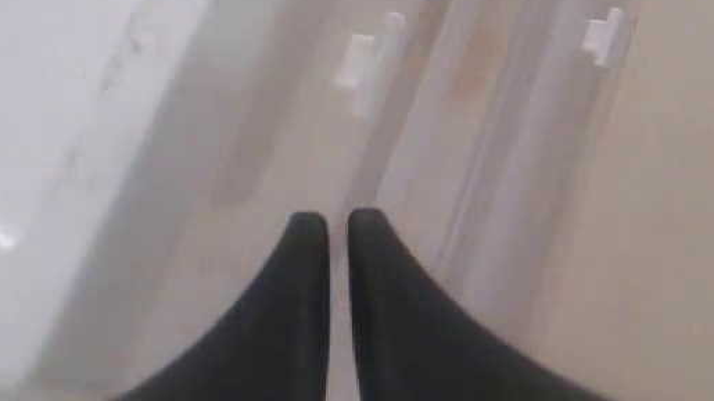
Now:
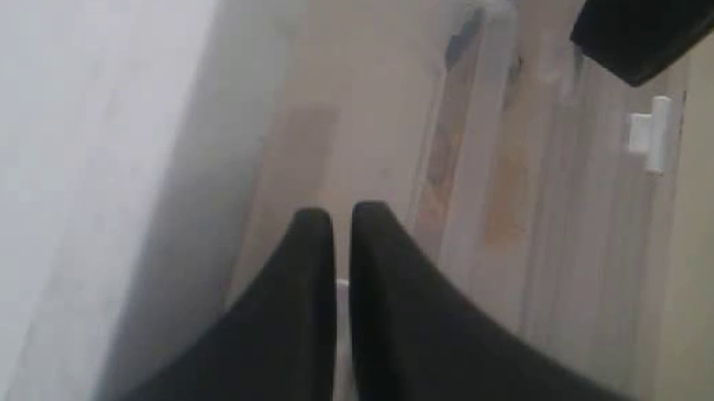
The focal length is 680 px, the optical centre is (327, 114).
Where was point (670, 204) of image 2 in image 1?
[607, 118]
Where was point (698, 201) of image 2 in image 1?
[630, 117]
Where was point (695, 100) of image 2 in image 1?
[643, 37]
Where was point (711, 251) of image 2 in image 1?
[634, 157]
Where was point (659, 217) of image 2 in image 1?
[597, 128]
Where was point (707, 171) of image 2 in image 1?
[643, 94]
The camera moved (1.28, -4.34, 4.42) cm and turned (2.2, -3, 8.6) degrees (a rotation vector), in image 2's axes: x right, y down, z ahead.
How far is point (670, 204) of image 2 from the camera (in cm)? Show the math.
Match in image 1: (607, 118)
Lens distortion: small
With the camera's turn undone = (607, 118) rotated by (-2.2, 3, -8.6) degrees = (649, 99)
Shift in y = 99 - 204 = -105 px
Pixels from centre = 99 - 114 = -15 px
Depth = (focal length × move down - pixels from centre × move ahead) / shift = (680 × (-4.34) - (-15) × 4.42) / (-105) = (-2951.2 - (-66.3)) / (-105) = -2884.9 / (-105) = 27.5 cm
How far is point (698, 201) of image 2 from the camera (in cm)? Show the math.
Match in image 1: (630, 117)
Lens distortion: small
With the camera's turn undone = (630, 117) rotated by (-2.2, 3, -8.6) degrees = (672, 94)
Shift in y = 94 - 201 = -107 px
Pixels from centre = 94 - 114 = -20 px
Depth = (focal length × move down - pixels from centre × move ahead) / shift = (680 × (-4.34) - (-20) × 4.42) / (-107) = (-2951.2 - (-88.4)) / (-107) = -2862.8 / (-107) = 26.8 cm
